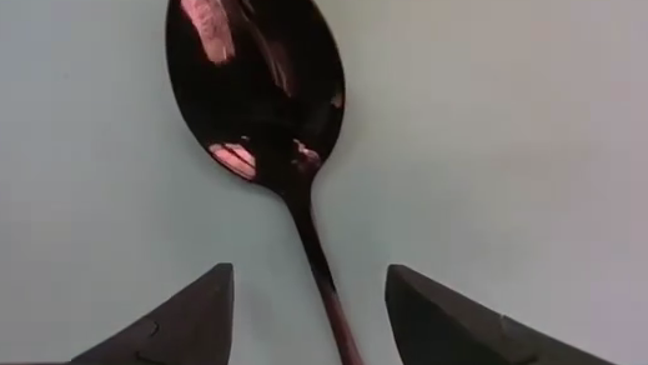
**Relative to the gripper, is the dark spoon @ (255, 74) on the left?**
Yes.

